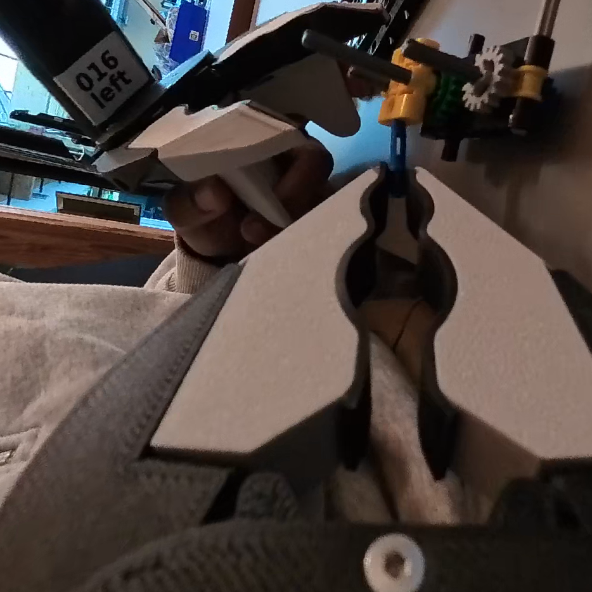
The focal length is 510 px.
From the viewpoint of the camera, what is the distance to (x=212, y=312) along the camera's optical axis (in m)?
0.090

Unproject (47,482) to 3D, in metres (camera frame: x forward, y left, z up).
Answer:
(0.072, 0.028, -0.021)

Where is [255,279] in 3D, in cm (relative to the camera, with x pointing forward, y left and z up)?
(9.5, 0.6, 0.4)

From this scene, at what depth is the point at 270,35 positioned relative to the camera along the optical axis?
20.1 cm

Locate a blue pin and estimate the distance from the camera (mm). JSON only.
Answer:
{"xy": [397, 152], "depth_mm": 145}

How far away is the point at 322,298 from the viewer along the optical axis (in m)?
0.089

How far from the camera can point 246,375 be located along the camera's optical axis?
79mm

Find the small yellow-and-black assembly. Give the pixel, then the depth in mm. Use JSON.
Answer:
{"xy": [475, 90], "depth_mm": 120}

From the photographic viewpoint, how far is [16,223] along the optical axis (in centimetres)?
191.9

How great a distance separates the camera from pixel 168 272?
398mm

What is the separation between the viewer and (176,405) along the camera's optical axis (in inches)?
3.05

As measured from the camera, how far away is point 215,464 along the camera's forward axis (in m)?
0.070
